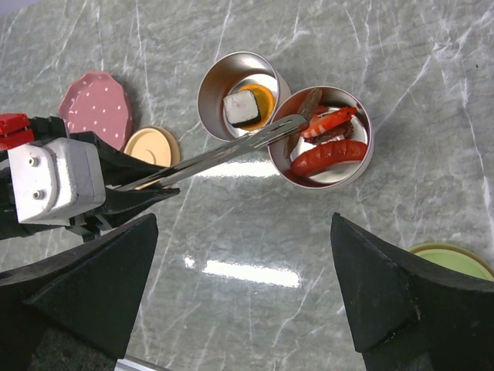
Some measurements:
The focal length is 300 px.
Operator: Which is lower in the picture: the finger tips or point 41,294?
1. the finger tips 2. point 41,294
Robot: 2. point 41,294
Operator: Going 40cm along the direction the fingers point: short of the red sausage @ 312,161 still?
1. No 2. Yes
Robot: 1. No
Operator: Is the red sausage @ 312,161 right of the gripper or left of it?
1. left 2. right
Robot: 2. right
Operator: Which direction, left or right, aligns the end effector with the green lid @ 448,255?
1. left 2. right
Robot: 2. right
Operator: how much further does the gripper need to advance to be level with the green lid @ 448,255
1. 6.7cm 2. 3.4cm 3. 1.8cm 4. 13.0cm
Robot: 1. 6.7cm
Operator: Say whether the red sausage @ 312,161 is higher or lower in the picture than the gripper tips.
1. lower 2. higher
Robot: 2. higher
